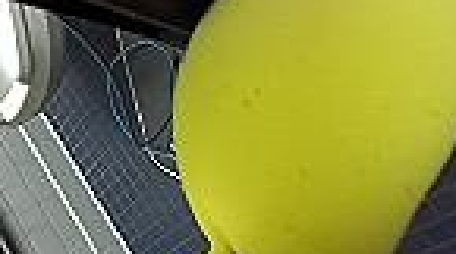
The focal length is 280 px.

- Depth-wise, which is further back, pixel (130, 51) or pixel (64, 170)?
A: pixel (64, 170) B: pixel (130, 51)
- A
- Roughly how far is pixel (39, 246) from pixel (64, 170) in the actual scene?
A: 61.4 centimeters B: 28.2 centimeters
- B
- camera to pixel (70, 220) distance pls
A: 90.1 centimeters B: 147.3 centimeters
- A
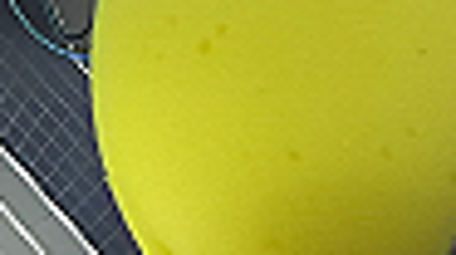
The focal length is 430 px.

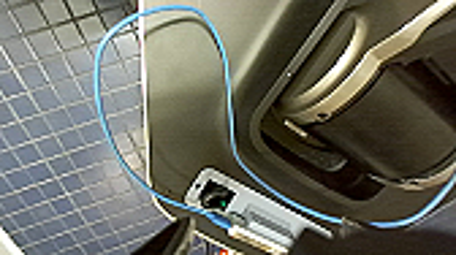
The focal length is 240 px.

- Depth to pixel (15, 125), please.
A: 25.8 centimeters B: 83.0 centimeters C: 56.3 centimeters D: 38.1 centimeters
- C
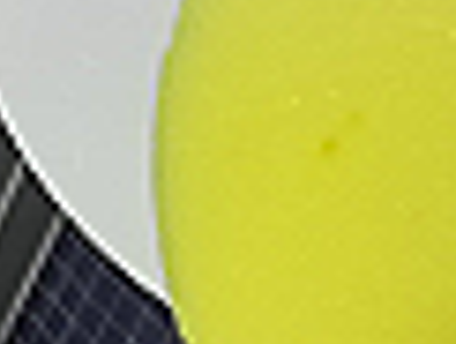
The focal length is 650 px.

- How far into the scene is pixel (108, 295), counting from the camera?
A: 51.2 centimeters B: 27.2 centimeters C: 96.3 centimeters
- C
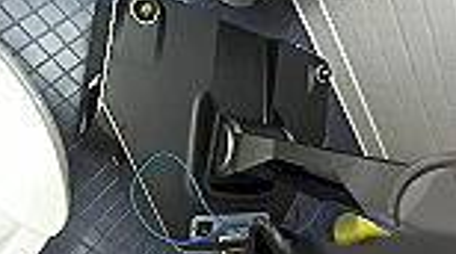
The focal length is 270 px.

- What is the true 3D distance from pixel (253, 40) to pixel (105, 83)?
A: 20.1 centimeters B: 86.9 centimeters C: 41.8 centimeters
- C
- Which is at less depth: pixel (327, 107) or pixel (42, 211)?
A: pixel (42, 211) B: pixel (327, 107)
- A
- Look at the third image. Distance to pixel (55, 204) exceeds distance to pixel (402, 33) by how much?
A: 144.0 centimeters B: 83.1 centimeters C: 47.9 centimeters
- C
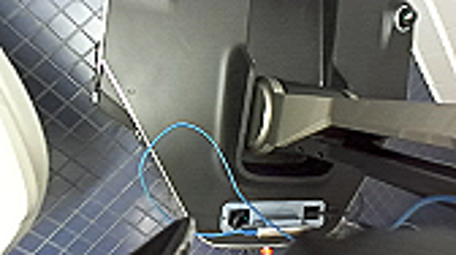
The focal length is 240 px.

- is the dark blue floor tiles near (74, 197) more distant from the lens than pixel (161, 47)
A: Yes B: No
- A
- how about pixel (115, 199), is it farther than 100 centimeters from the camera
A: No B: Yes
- A
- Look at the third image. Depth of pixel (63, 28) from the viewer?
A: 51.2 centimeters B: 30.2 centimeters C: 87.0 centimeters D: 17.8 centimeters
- A
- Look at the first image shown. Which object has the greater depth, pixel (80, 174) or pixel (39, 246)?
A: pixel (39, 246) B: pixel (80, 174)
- B
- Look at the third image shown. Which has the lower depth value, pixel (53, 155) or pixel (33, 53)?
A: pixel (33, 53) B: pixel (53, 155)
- A
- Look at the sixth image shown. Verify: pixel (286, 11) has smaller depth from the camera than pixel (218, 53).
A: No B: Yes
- A
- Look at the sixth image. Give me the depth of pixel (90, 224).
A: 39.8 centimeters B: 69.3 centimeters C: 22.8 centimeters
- B
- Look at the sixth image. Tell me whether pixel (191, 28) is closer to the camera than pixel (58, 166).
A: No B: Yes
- B
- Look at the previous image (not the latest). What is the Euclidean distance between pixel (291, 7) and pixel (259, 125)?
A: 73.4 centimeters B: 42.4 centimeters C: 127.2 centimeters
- A
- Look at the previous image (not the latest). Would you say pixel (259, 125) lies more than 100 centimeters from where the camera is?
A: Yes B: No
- B
